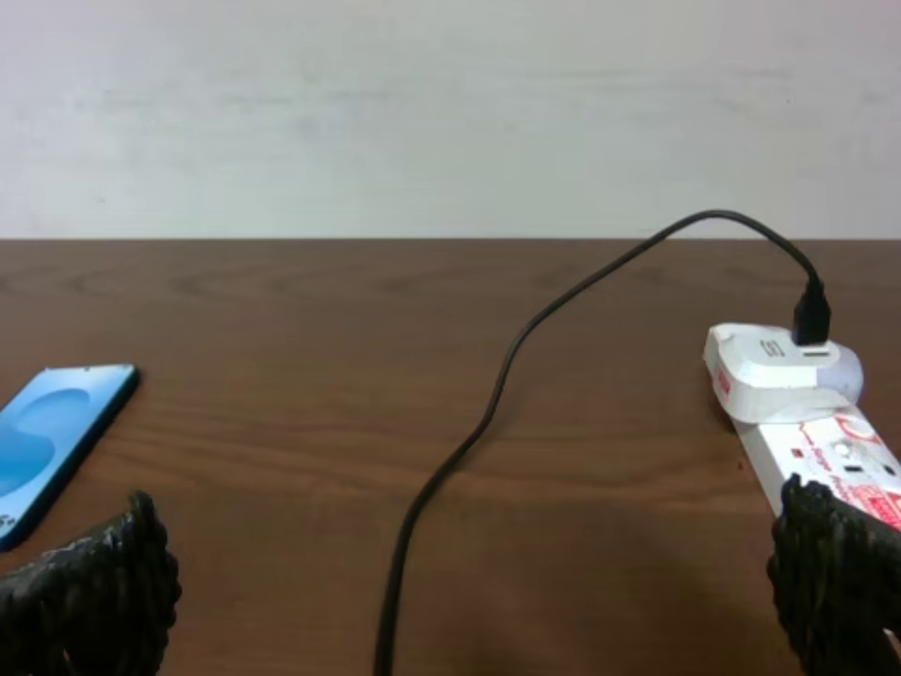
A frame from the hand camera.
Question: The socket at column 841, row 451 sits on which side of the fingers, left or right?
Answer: right

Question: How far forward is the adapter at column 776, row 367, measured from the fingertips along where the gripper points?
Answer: 0.207 metres

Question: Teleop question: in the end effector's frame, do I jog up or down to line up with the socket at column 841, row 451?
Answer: down

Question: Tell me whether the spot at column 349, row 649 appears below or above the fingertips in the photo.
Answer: below

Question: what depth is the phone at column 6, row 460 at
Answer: 0.351 metres

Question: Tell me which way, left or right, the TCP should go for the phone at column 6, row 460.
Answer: left

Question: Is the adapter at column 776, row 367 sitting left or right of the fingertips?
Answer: right

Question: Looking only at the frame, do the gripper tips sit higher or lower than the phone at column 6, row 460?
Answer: lower

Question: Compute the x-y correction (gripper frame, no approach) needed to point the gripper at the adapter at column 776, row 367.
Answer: right 0.161 metres; down 0.073 metres

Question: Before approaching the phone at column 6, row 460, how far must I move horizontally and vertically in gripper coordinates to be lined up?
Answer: left 0.265 metres; down 0.141 metres

